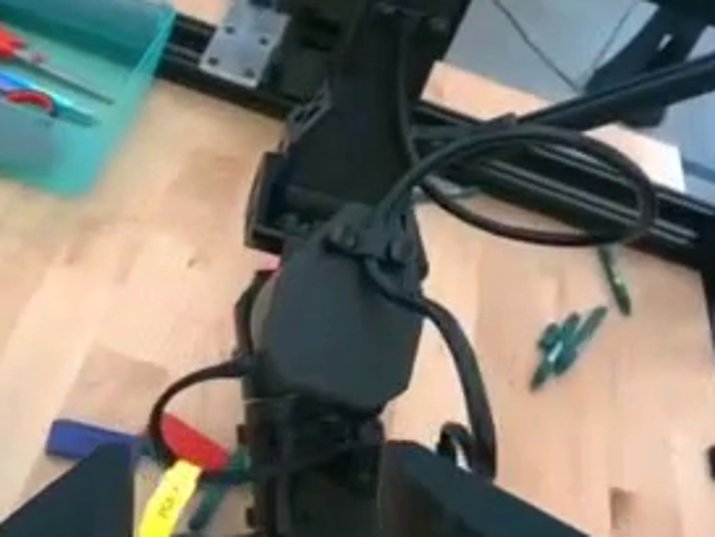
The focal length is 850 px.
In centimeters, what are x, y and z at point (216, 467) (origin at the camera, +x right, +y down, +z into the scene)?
(-7.7, 10.9, 45.4)

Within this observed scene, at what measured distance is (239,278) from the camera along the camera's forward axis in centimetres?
56.8

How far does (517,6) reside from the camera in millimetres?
3010

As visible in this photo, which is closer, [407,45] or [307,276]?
[307,276]

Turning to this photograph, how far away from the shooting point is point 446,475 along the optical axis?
0.314 ft

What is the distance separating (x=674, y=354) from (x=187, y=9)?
497mm

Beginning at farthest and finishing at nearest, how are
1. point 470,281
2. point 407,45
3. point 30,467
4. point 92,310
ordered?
point 470,281 → point 92,310 → point 30,467 → point 407,45

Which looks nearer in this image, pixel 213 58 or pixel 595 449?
pixel 595 449

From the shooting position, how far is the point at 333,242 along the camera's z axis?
32.7 centimetres

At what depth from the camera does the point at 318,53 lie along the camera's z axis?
68.5cm

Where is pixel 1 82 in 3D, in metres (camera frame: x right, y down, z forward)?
(-0.261, -0.139, 0.599)

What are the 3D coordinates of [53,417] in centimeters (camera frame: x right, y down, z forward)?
(-16.7, 8.2, 44.2)

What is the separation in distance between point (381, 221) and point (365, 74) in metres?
0.084

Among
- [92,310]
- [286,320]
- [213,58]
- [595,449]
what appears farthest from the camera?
[213,58]

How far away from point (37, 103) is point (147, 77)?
0.286 feet

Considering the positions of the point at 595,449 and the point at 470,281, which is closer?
the point at 595,449

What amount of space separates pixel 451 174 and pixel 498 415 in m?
0.232

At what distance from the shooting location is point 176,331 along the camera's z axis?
0.517 meters

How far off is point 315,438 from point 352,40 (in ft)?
0.572

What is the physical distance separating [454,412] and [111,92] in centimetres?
35.3

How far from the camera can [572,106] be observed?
689 mm

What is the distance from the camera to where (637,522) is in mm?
543

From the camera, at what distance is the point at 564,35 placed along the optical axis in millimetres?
2975
